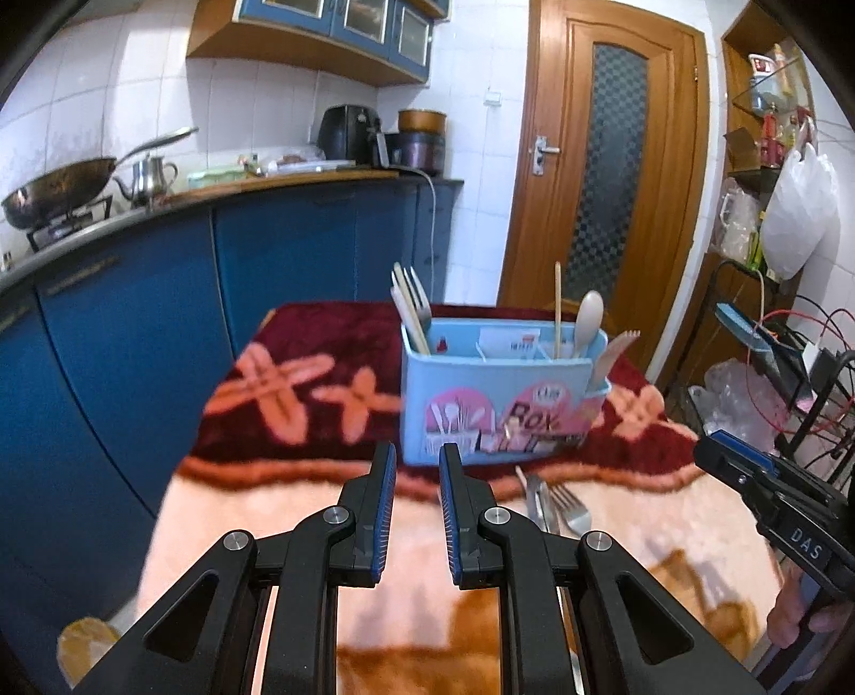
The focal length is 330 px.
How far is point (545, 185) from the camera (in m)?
1.182
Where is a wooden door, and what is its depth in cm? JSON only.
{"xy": [609, 177], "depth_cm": 106.2}
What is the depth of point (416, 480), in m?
0.259
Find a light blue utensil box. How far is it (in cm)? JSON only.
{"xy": [497, 396], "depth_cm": 23.9}
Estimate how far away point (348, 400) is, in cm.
33.3
